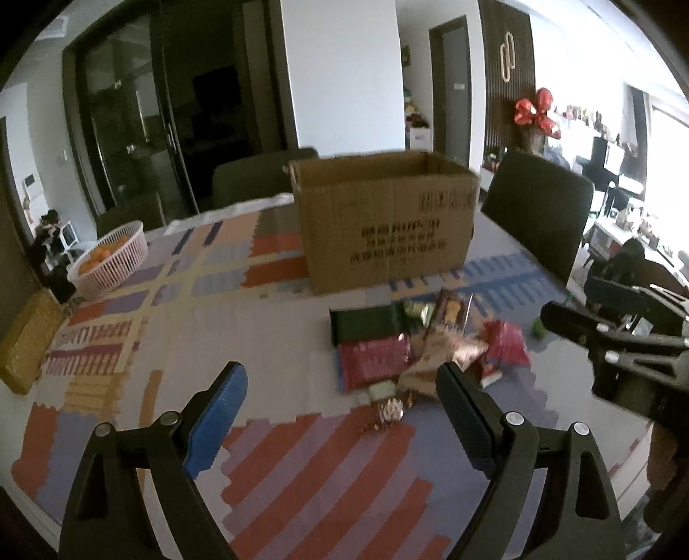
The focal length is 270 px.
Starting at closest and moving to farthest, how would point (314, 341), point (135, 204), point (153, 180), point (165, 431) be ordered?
point (165, 431), point (314, 341), point (135, 204), point (153, 180)

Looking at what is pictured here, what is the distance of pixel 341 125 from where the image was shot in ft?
4.021

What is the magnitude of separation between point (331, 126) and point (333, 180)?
1097 mm

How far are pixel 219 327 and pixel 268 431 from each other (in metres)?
0.167

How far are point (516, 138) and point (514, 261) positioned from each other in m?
2.607

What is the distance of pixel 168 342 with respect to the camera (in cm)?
31.2

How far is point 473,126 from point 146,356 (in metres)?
3.010

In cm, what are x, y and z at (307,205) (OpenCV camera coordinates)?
(-3.5, -9.1, 26.6)

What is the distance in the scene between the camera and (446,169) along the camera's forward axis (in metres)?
0.354

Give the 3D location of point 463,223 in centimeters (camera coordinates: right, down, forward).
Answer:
(16.4, -9.1, 31.7)

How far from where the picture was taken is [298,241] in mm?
483

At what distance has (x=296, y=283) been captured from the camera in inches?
15.12

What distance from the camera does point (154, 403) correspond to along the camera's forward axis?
0.237 metres

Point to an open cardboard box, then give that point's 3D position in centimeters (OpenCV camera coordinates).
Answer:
(388, 216), at (5.4, -8.7, 29.1)

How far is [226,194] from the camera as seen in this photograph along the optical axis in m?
0.763

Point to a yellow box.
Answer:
(26,340)

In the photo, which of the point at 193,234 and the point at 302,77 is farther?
the point at 302,77

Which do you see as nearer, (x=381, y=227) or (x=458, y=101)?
(x=381, y=227)

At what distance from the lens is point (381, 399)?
230 millimetres
